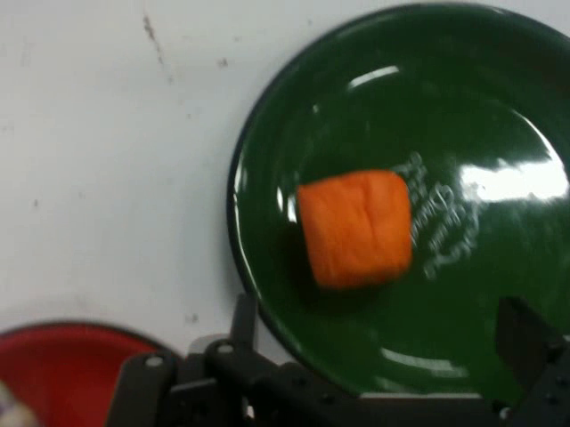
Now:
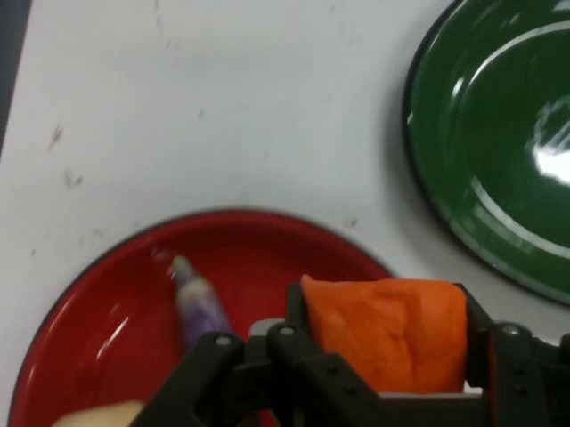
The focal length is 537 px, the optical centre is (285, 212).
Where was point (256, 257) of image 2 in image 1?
[85, 370]
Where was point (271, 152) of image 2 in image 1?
[109, 246]
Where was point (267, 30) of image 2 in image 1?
[104, 113]
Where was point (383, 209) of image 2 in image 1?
[225, 301]
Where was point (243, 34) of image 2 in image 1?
[79, 118]
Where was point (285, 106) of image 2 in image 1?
[123, 194]
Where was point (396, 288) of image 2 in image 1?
moved
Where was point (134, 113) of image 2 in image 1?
out of view
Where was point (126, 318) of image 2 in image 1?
out of view
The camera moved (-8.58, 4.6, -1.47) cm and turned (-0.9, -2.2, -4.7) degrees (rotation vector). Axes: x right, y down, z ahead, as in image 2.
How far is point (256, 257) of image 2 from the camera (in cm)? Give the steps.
In image 1: (85, 370)
Lens distortion: small
Corrected for the turn = (85, 370) rotated by (0.9, 2.2, 4.7) degrees = (97, 343)
Parallax in x = 97 - 256 = -159 px
Pixels from centre = 97 - 285 = -188 px
Depth = (focal length * move right - pixels from centre * move ahead) / parallax = (537 * (-8.58) - (-188) * (-1.47)) / (-159) = (-4607.46 - 276.36) / (-159) = -4883.82 / (-159) = 30.7 cm
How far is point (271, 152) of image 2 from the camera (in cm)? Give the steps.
In image 1: (109, 246)
Lens distortion: small
Corrected for the turn = (109, 246) rotated by (0.9, 2.2, 4.7) degrees = (130, 224)
Parallax in x = 130 - 271 = -141 px
Pixels from centre = 130 - 285 = -155 px
Depth = (focal length * move right - pixels from centre * move ahead) / parallax = (537 * (-8.58) - (-155) * (-1.47)) / (-141) = (-4607.46 - 227.85) / (-141) = -4835.31 / (-141) = 34.3 cm
